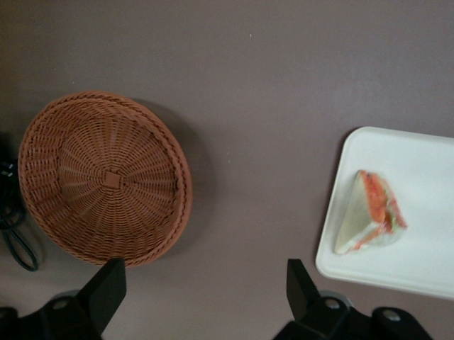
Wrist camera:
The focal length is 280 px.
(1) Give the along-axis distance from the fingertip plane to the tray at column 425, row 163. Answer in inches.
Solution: approx. 10.7 inches
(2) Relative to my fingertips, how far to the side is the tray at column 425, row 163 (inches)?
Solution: right: 12.7 inches
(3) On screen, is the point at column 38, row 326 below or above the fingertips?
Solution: below
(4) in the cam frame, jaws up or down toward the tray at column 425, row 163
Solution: up
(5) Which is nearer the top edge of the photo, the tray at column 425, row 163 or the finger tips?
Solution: the tray at column 425, row 163
